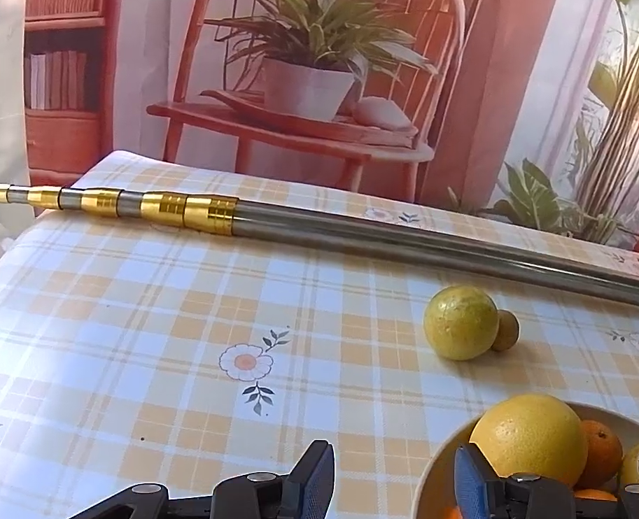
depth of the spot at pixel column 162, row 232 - 16.0 in
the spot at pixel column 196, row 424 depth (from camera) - 9.9 in
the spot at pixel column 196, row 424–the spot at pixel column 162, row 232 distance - 7.7 in
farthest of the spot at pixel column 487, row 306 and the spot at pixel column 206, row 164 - The spot at pixel column 206, row 164
